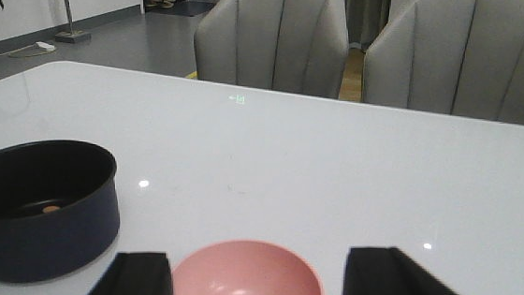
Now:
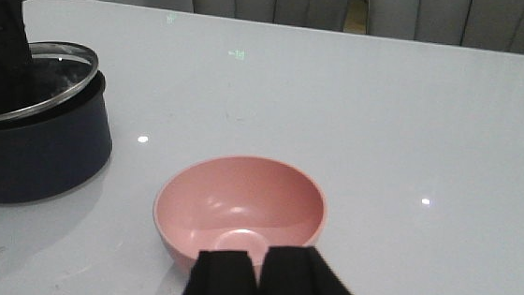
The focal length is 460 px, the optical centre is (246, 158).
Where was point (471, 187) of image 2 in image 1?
[461, 266]
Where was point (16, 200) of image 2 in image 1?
[29, 281]
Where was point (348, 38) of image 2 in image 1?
[343, 107]
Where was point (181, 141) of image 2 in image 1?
[186, 216]
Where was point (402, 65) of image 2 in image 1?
[395, 135]
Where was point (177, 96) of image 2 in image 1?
[181, 168]
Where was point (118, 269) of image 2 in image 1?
out of view
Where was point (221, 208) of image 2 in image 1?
[223, 291]
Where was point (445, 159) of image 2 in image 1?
[437, 236]
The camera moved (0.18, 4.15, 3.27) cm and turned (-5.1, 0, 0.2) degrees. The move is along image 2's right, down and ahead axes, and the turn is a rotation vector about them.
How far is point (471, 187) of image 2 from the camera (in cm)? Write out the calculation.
In image 1: (461, 266)
Lens distortion: small
With the camera's turn undone = (461, 266) rotated by (5.1, 0, -0.2) degrees = (458, 223)
Parallax in y = 223 - 187 = 36 px
Pixels from centre = 223 - 158 = 65 px
Depth = (focal length · move down - pixels from centre · move ahead) / parallax = (460 · 4.15 - 65 · 3.27) / 36 = (1909 - 212.55) / 36 = 1696.45 / 36 = 47.1 cm
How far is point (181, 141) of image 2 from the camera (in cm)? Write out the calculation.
In image 1: (186, 216)
Lens distortion: small
With the camera's turn undone = (186, 216) rotated by (5.1, 0, -0.2) degrees = (187, 175)
Parallax in y = 175 - 141 = 34 px
Pixels from centre = 175 - 158 = 17 px
Depth = (focal length · move down - pixels from centre · move ahead) / parallax = (460 · 4.15 - 17 · 3.27) / 34 = (1909 - 55.59) / 34 = 1853.41 / 34 = 54.5 cm
